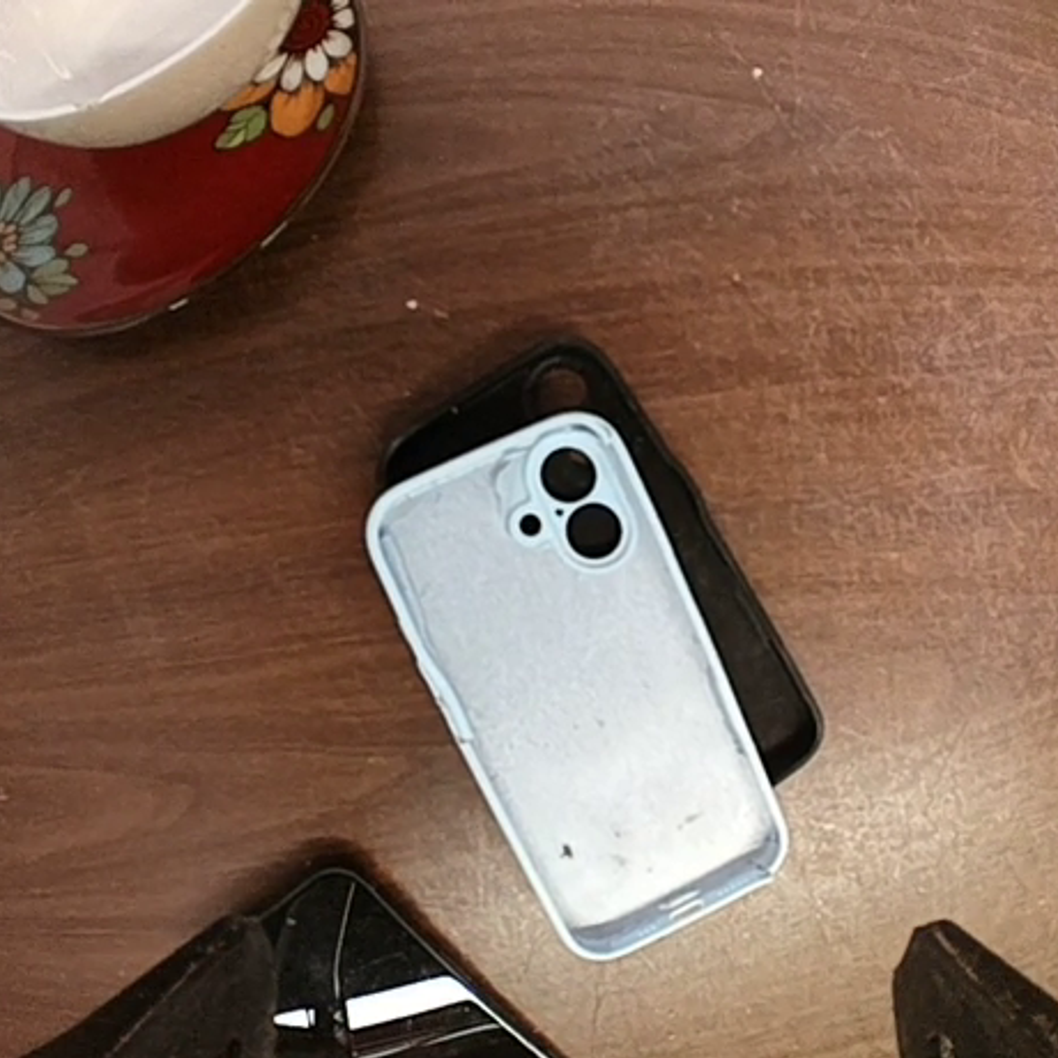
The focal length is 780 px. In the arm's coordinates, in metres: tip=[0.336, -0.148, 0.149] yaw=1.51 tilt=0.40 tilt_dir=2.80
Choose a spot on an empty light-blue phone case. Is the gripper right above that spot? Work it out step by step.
Empty light-blue phone case: at (571, 679)
Where the gripper would land: (535, 746)
Gap right in the image ≈ 0.011 m
Gap up in the image ≈ 0.020 m
Image right, in the arm's axes = (cos(yaw), sin(yaw)) = (cos(1.51), sin(1.51)) = (0.061, 0.998)
Image up, in the arm's axes = (-sin(yaw), cos(yaw)) = (-0.998, 0.061)
Move = gap right × image right + gap up × image up = 0.011 × (0.061, 0.998) + 0.020 × (-0.998, 0.061) = (-0.019, 0.012) m
Target = tip + move = (0.336, -0.148) + (-0.019, 0.012) = (0.317, -0.136) m
Distance to move = √((-0.019)² + 0.012²) = 0.022 m
Lined up (within 0.02 m)? 0.022 ≥ 0.02, so no
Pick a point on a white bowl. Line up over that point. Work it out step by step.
White bowl: at (123, 139)
Where the gripper would land: (535, 746)
Gap right in the image ≈ -0.122 m
Gap up in the image ≈ 0.172 m
Image right, in the arm's axes = (cos(yaw), sin(yaw)) = (cos(1.51), sin(1.51)) = (0.061, 0.998)
Image up, in the arm's axes = (-sin(yaw), cos(yaw)) = (-0.998, 0.061)
Move = gap right × image right + gap up × image up = -0.122 × (0.061, 0.998) + 0.172 × (-0.998, 0.061) = (-0.179, -0.111) m
Target = tip + move = (0.336, -0.148) + (-0.179, -0.111) = (0.157, -0.259) m
Distance to move = √((-0.179)² + (-0.111)²) = 0.211 m
Lined up before the move (within 0.02 m)? 0.211 ≥ 0.02, so no
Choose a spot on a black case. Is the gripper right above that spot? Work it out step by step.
Black case: at (744, 656)
Where the gripper would land: (535, 746)
Gap right in the image ≈ 0.066 m
Gap up in the image ≈ 0.023 m
Image right, in the arm's axes = (cos(yaw), sin(yaw)) = (cos(1.51), sin(1.51)) = (0.061, 0.998)
Image up, in the arm's axes = (-sin(yaw), cos(yaw)) = (-0.998, 0.061)
Move = gap right × image right + gap up × image up = 0.066 × (0.061, 0.998) + 0.023 × (-0.998, 0.061) = (-0.019, 0.067) m
Target = tip + move = (0.336, -0.148) + (-0.019, 0.067) = (0.317, -0.081) m
Distance to move = √((-0.019)² + 0.067²) = 0.070 m
Lined up (within 0.02 m)? 0.070 ≥ 0.02, so no
